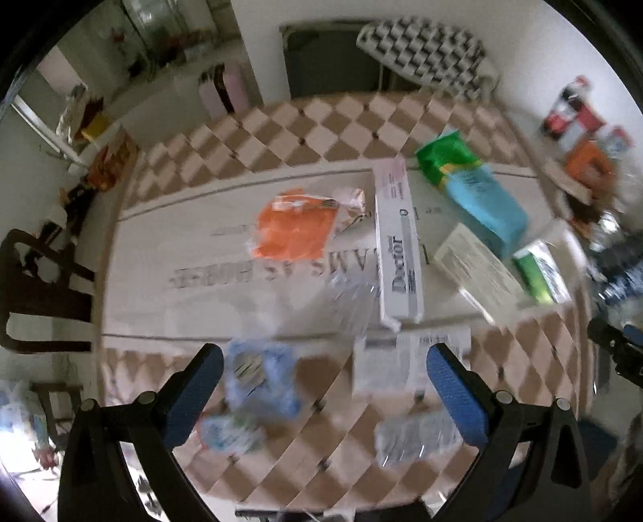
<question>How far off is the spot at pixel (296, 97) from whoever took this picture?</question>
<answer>1.063 m.</answer>
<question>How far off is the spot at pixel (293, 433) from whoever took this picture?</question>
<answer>0.287 m.</answer>
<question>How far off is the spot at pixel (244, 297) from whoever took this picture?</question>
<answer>0.340 m.</answer>
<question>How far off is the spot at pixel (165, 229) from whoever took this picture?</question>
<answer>0.386 m.</answer>
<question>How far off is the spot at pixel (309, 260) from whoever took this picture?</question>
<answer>0.342 m.</answer>
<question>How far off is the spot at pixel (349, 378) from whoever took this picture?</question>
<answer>0.301 m.</answer>
